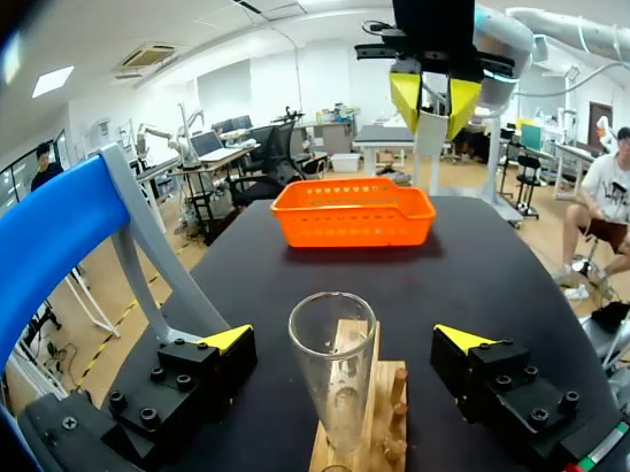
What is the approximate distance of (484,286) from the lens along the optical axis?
0.305 meters

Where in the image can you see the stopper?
[428, 134]

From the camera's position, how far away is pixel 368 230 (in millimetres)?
418

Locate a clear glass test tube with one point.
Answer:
[333,366]

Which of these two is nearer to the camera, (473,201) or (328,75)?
(473,201)

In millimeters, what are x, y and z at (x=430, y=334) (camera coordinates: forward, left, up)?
(259, -140, -123)

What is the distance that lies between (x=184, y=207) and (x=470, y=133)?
15.934 feet

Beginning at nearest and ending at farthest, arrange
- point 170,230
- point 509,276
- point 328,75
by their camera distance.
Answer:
point 509,276 → point 170,230 → point 328,75

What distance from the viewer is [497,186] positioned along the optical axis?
2618mm

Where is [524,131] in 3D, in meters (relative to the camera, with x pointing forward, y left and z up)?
(1.574, -2.030, 1.072)

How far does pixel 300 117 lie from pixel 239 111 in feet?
5.975

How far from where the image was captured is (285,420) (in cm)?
19.4

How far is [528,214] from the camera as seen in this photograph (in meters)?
1.811

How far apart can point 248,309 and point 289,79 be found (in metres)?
5.418

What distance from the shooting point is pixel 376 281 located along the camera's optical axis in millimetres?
361

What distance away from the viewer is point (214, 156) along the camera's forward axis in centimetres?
190.9

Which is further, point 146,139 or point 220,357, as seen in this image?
point 146,139

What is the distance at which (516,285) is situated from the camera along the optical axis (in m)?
0.287

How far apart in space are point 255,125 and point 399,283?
567.9cm
